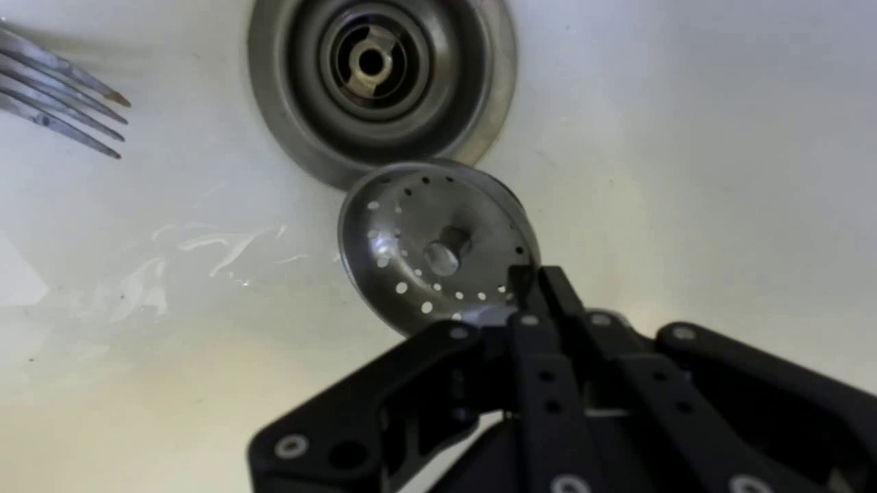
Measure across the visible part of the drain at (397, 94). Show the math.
Physical span ≈ 10.9 cm
Endpoints: (255, 94), (512, 94)
Span in the image = 512 − 255 = 257 px
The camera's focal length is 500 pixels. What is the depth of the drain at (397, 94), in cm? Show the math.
Depth = focal length × physical span ÷ span in the image = 500 × 10.9 ÷ 257 = 21.2 cm
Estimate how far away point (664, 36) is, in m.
0.23
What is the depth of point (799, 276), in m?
0.31
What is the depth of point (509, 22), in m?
0.21
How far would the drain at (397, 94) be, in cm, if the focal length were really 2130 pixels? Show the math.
Depth = focal length × physical span ÷ span in the image = 2130 × 10.9 ÷ 257 = 90.3 cm
